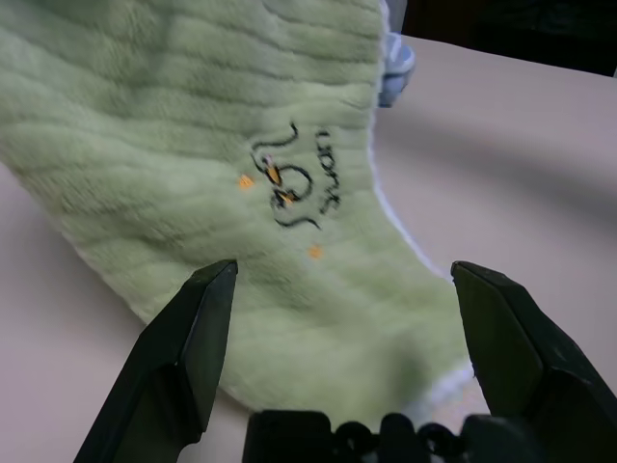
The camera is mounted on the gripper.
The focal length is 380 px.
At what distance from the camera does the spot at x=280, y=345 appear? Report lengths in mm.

Roughly 156 mm

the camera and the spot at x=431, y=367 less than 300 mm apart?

Yes

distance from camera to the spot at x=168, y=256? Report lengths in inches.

Roughly 5.8 in

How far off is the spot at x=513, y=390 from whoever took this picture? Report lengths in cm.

Roughly 8.6 cm

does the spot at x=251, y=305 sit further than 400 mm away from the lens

No

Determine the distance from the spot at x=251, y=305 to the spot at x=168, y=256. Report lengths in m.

Roughly 0.039 m

